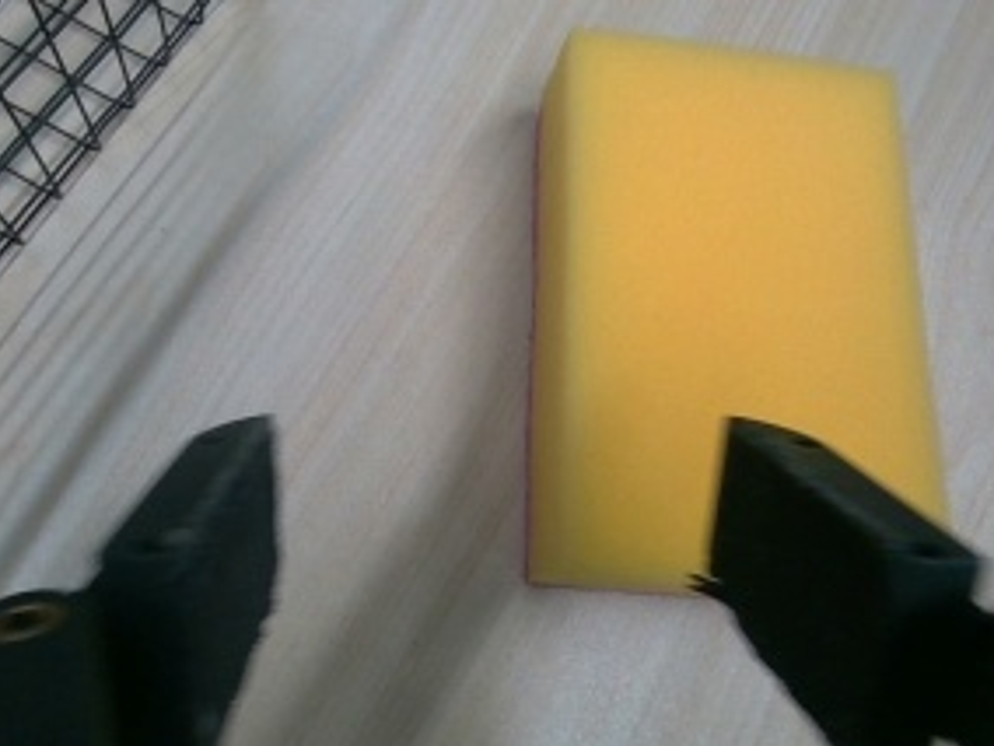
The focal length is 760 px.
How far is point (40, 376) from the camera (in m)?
0.150
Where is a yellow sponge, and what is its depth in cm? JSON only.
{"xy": [726, 302], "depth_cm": 13.8}
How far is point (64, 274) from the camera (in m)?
0.156
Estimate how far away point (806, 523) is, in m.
0.079
